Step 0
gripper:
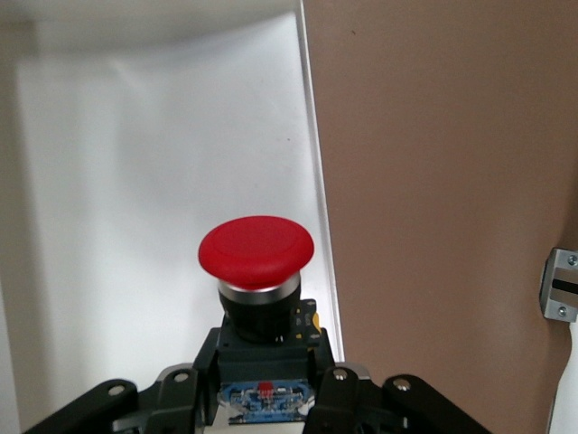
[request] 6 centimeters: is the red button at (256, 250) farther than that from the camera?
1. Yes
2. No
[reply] 1.
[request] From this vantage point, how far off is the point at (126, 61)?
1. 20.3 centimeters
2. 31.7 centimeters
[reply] 1.
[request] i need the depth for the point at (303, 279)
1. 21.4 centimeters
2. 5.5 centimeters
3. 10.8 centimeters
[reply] 1.
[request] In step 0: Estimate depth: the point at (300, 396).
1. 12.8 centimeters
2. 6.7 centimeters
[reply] 1.
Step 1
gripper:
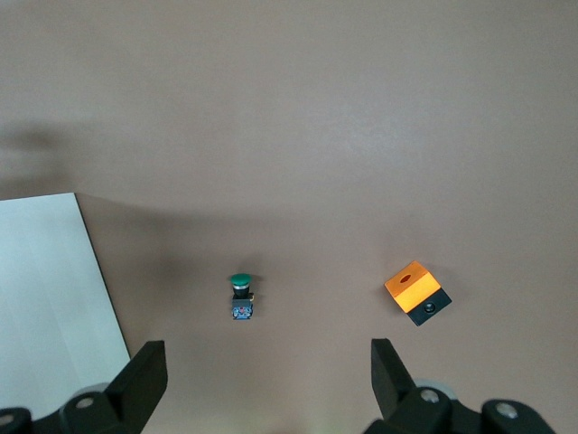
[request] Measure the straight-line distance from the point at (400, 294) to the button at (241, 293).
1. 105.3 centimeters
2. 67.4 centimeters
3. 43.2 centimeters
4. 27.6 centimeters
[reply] 4.
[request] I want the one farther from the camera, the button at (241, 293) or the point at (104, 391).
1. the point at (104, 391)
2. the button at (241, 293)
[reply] 2.
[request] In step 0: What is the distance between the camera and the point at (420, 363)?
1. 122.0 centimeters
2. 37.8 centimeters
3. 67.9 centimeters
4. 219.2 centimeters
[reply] 2.
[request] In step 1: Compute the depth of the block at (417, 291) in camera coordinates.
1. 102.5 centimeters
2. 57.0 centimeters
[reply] 2.
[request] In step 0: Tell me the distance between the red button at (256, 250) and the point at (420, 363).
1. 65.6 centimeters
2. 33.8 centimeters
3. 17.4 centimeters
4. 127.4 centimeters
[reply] 2.
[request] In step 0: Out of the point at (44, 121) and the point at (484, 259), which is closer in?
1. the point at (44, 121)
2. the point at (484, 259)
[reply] 1.
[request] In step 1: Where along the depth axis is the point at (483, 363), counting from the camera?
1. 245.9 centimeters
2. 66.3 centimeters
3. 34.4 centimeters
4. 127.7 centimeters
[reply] 2.
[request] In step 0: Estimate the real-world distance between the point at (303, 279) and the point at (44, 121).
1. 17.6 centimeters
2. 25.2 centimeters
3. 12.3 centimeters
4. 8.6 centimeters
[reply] 1.
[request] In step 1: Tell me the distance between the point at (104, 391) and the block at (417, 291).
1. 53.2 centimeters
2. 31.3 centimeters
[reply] 1.
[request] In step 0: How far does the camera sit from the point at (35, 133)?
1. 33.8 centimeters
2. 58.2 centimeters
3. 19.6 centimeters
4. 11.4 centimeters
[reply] 3.
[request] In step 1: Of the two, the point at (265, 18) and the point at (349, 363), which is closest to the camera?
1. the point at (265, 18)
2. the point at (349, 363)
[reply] 1.
